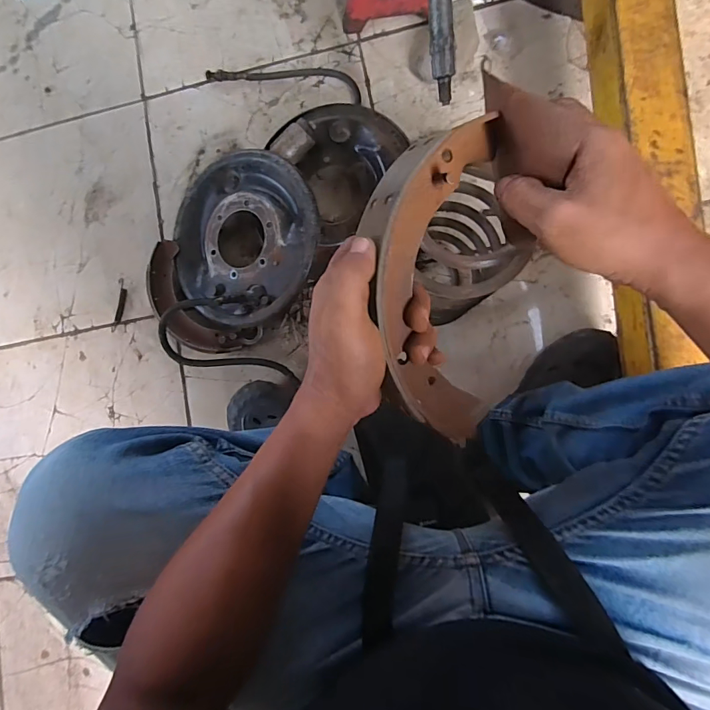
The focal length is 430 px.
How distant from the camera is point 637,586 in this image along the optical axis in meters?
0.336

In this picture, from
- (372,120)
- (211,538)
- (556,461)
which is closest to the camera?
(211,538)

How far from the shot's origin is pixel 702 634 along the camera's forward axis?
323mm

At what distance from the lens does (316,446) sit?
10.98 inches

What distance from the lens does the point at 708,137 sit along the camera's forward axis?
678 millimetres

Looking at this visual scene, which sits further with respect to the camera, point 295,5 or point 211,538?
point 295,5

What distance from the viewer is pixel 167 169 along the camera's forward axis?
72.6 cm

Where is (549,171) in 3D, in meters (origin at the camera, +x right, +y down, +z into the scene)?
(0.118, -0.114, 0.267)

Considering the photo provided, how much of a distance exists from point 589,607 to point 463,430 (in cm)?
14.9

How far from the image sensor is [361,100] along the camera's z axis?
70.3cm

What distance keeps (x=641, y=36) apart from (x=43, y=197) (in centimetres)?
95.5

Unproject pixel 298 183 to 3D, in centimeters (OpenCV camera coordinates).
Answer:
(-8.6, -25.3, 60.9)

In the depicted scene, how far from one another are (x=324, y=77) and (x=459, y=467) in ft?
2.234

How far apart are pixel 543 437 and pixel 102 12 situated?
3.422ft

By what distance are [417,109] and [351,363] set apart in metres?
0.616

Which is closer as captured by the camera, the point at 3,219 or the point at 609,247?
the point at 609,247

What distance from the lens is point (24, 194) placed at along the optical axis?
745 mm

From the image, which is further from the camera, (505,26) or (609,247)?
(505,26)

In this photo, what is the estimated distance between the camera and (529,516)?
38.0 centimetres

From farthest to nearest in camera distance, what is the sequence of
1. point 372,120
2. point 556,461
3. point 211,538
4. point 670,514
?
point 372,120
point 556,461
point 670,514
point 211,538

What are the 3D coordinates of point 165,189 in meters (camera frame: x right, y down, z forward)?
(-0.342, -0.298, 0.725)

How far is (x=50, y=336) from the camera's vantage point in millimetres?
736

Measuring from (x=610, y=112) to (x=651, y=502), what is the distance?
481 millimetres
